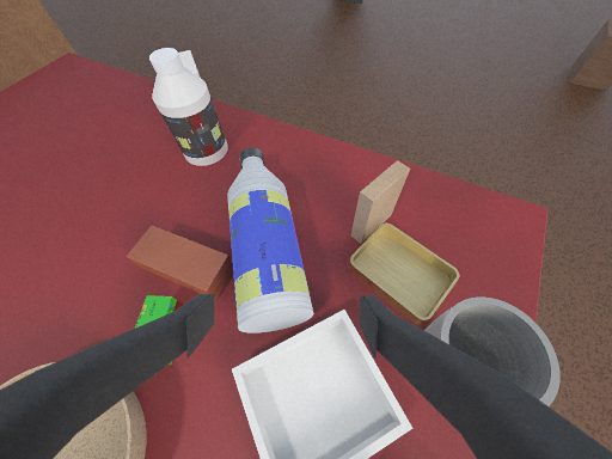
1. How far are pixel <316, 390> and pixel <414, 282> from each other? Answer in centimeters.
14.4
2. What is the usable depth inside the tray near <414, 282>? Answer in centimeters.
1.7
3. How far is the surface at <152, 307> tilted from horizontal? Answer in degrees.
0
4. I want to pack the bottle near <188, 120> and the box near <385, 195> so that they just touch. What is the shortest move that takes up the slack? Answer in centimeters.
21.9
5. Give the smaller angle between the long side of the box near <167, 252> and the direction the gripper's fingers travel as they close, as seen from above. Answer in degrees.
22
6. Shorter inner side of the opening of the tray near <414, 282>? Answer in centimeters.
6.4
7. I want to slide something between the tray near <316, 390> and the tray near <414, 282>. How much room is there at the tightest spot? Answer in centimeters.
4.3
